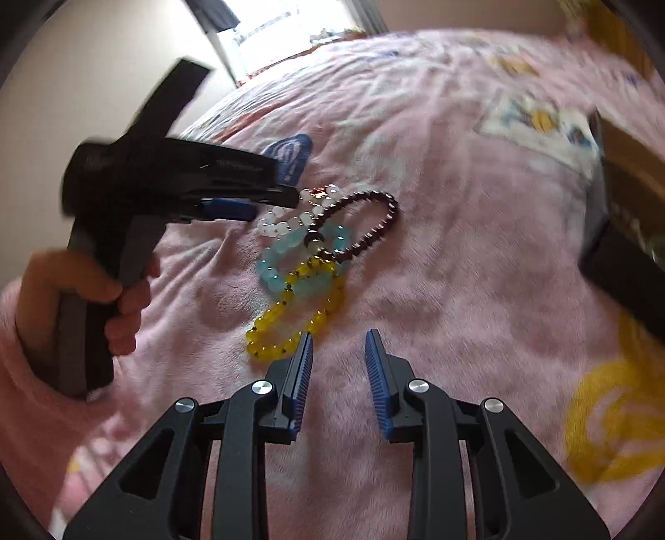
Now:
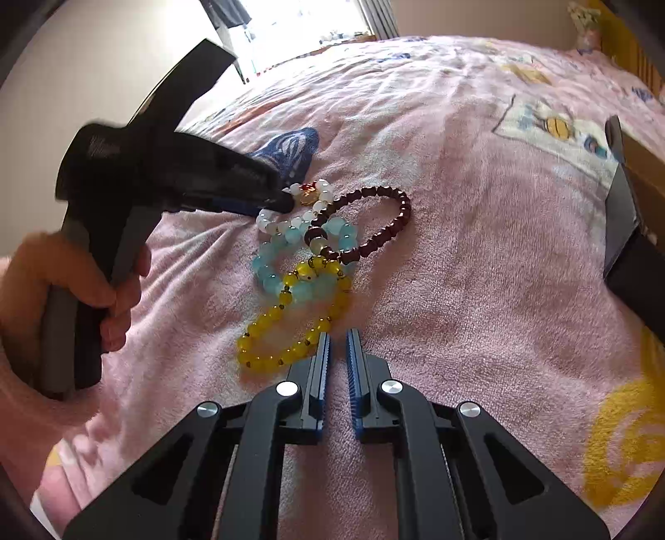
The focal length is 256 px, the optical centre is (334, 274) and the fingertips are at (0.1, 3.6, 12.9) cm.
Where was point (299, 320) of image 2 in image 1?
[300, 314]
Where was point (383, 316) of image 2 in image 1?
[374, 307]
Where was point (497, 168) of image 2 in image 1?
[479, 167]
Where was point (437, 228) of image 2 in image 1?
[422, 227]
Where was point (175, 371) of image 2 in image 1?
[192, 368]
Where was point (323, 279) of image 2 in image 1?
[320, 277]
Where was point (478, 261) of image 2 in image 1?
[459, 255]
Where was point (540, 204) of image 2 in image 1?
[519, 200]
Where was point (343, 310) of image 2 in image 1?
[339, 303]
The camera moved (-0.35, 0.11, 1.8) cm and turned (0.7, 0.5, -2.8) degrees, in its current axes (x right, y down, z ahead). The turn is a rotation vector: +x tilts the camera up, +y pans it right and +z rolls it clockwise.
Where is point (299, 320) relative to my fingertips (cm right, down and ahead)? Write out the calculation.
Match in image 1: (300, 314)
Lens distortion: small
Without the rotation = (300, 314) rotated by (-0.7, -0.5, 2.8) degrees = (296, 315)
Parallax in y = 315 - 320 = -5 px, too small to triangulate
Depth by eye ≈ 13.3 cm
Right of the camera = (x - centre x) × depth / focal length = (299 - 334) × 13.3 / 256 = -1.8 cm
Down from the camera = (y - centre y) × depth / focal length = (320 - 274) × 13.3 / 256 = 2.4 cm
From the fingertips = (right, down, depth) - fingertips = (-1.8, 2.4, 13.3) - (0.1, 3.6, 12.9) = (-1.9, -1.2, 0.4) cm
Would the fingertips close on that exact spot? maybe
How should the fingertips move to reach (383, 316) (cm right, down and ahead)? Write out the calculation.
Match in image 1: (374, 307)
Lens distortion: small
Without the rotation = (374, 307) rotated by (-0.7, -0.5, 2.8) degrees = (370, 312)
Parallax in x = 370 - 383 = -13 px
Pixels from centre = 370 - 334 = 36 px
Depth = (focal length × move right - pixels from centre × move ahead) / parallax = (256 × (-0.35) - 36 × 1.8) / (-13) = (-89.6 - 64.8) / (-13) = -154.4 / (-13) = 11.9 cm
Right of the camera = (x - centre x) × depth / focal length = (383 - 334) × 11.9 / 256 = 2.3 cm
Down from the camera = (y - centre y) × depth / focal length = (316 - 274) × 11.9 / 256 = 2.0 cm
From the fingertips = (right, down, depth) - fingertips = (2.3, 2.0, 11.9) - (0.1, 3.6, 12.9) = (2.2, -1.6, -1.0) cm
Would the fingertips close on that exact spot? no
